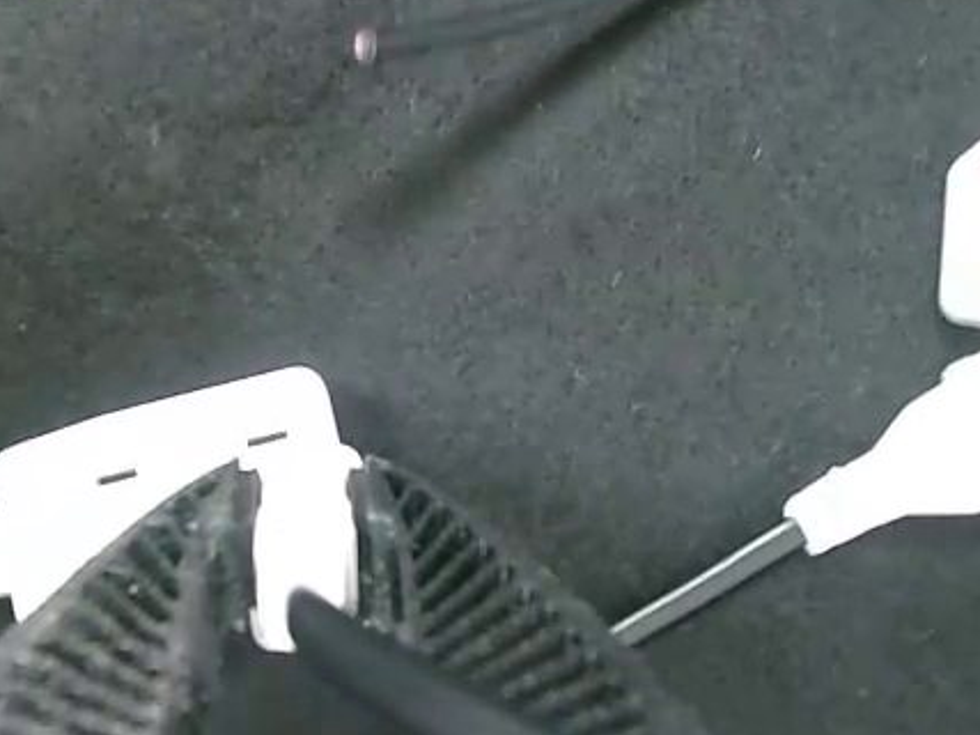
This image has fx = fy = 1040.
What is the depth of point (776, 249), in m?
0.17
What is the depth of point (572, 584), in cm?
16.3
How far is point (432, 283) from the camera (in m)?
0.17
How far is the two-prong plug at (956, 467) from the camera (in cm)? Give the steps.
True size ≈ 2.1 cm
Opposite edges: (939, 386), (967, 516)
Size in the image = √((967 − 939)² + (516 − 386)²) = 133 px
Distance = focal length × true size / size in the image = 1040 × 2.1 / 133 = 16.4 cm
